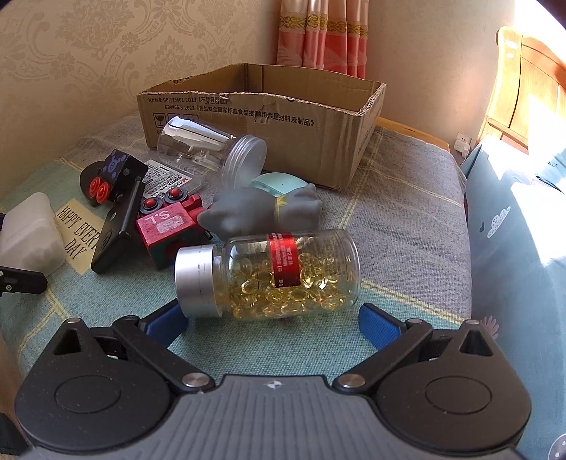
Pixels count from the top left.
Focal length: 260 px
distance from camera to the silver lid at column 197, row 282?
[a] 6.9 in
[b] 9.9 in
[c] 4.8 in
[c]
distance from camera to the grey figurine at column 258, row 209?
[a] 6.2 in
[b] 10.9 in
[a]
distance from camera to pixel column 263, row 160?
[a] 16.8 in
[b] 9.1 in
[b]
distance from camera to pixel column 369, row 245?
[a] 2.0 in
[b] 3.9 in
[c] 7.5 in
[c]
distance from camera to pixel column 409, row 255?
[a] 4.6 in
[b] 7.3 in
[b]
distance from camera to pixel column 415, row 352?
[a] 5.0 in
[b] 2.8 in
[b]
